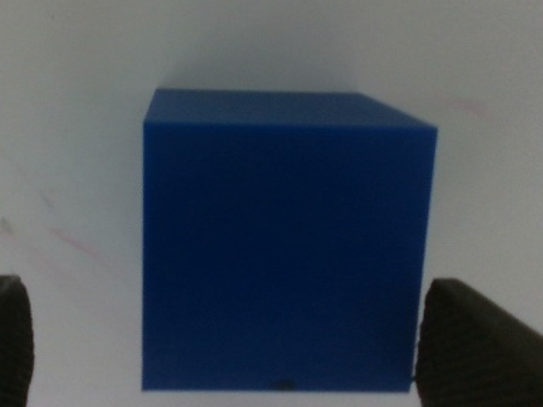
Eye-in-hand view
Along the tool axis, the blue cube at pixel x=288, y=173 sits beyond the tool tip by one centimetre.
To be in line with the blue cube at pixel x=288, y=173, the fingertips should slide one centimetre to the right.
